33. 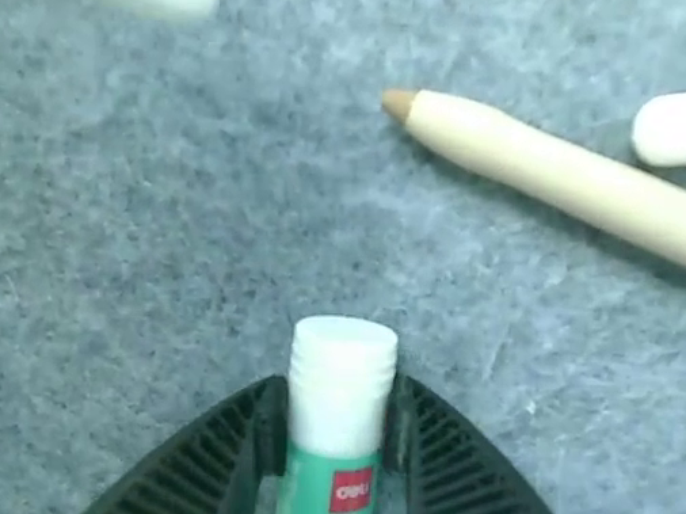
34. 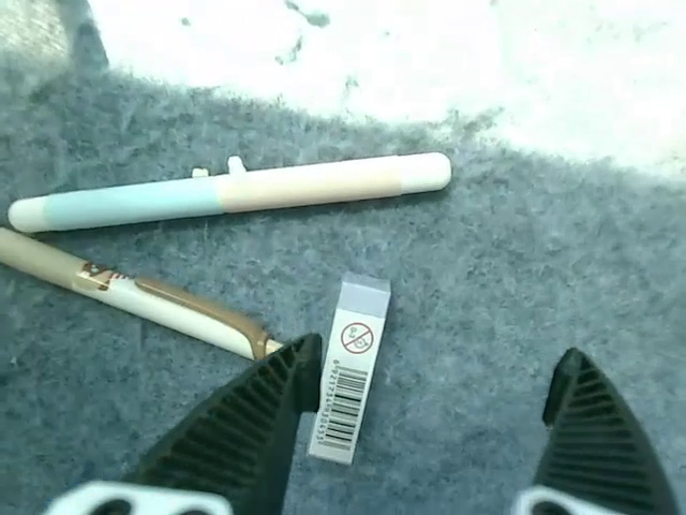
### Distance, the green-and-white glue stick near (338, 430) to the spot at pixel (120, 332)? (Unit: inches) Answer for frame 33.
About 2.2 inches, straight-line.

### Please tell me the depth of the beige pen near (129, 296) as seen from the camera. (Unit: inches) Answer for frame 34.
6.2 inches, roughly.

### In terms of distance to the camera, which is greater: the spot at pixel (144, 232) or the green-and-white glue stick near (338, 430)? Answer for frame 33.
My answer is the spot at pixel (144, 232).

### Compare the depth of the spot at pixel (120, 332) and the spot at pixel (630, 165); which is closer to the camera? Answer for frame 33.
The spot at pixel (630, 165) is nearer the lens.

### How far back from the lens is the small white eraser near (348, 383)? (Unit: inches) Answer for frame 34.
Approximately 5.9 inches.

